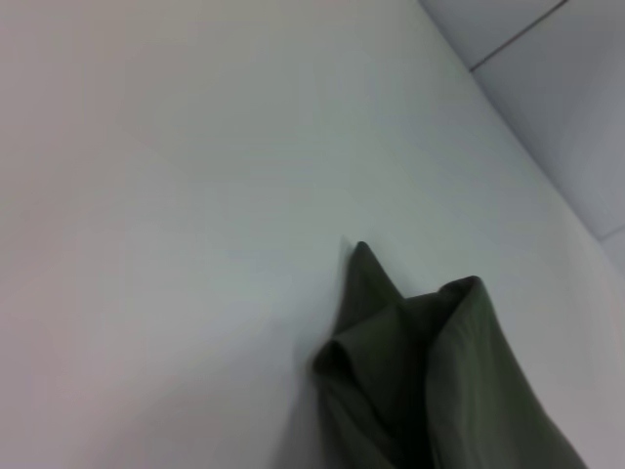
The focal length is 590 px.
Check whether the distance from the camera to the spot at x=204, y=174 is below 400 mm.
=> yes
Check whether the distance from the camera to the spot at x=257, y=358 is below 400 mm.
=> yes
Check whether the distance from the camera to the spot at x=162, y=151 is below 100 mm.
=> no
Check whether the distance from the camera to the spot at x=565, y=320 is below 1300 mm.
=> yes
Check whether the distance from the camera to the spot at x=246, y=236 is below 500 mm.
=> yes
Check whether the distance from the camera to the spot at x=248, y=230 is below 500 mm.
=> yes
